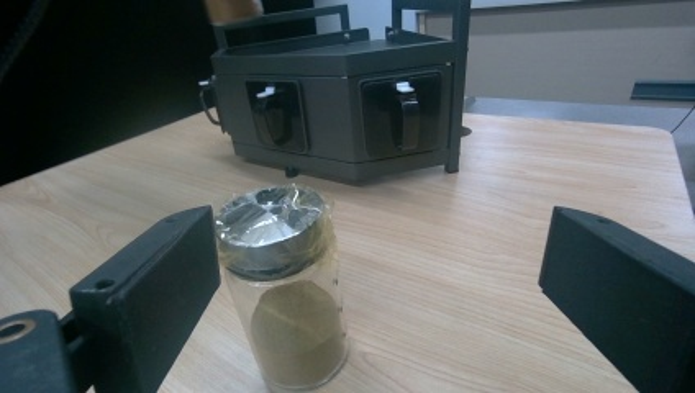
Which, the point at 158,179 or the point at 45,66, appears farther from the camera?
the point at 45,66

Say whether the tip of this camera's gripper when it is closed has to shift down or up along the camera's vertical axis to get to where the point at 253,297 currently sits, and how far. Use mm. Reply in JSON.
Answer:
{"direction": "down", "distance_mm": 39}

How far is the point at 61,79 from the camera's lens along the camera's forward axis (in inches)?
27.91

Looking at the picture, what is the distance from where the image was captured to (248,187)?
0.423 metres

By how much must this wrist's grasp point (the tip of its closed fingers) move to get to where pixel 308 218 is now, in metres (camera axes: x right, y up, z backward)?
(-0.025, -0.003, -0.043)

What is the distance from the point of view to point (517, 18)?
144.2 cm

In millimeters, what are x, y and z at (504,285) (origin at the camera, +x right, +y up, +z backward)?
(109, -62, -247)

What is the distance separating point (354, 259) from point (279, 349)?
12.3 centimetres

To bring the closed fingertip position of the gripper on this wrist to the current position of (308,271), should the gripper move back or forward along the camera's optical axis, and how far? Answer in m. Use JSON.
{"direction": "forward", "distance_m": 0.046}

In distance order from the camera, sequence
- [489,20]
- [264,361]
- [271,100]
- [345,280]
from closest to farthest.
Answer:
[264,361], [345,280], [271,100], [489,20]

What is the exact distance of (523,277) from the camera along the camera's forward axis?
25.2 cm

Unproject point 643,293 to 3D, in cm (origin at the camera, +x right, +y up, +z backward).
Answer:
(5.6, -1.8, -6.7)

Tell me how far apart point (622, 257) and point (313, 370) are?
0.158m

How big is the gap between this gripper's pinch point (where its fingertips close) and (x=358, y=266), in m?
0.177

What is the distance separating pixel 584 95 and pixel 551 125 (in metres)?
1.224

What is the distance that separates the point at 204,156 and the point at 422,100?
34.4 centimetres

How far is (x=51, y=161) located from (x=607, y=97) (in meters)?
1.823

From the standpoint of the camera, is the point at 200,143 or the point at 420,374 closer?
the point at 420,374

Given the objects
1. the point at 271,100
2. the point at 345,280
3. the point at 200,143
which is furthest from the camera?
the point at 200,143

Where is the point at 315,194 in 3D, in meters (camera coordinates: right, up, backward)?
(-0.015, 0.001, -0.170)

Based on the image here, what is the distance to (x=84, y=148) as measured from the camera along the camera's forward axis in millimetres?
759

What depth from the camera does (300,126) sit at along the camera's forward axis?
39.1 cm

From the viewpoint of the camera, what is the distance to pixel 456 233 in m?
0.306

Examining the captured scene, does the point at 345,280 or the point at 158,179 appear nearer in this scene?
the point at 345,280

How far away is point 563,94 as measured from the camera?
58.92 inches

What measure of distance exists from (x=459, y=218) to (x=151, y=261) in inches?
11.54

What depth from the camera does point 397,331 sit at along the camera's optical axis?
22.3cm
